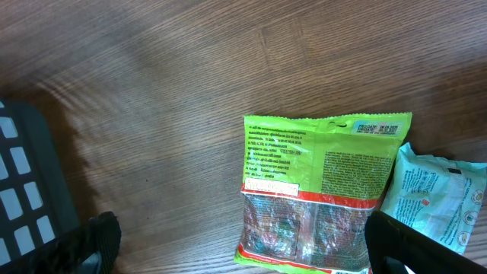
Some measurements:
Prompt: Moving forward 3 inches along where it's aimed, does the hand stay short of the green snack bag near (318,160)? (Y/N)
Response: Y

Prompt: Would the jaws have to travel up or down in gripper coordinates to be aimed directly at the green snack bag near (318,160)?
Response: down

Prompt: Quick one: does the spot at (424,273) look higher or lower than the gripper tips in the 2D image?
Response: lower

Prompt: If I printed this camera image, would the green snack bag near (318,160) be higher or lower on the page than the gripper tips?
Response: higher

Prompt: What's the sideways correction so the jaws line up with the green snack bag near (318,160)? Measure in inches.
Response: right 2.6 inches

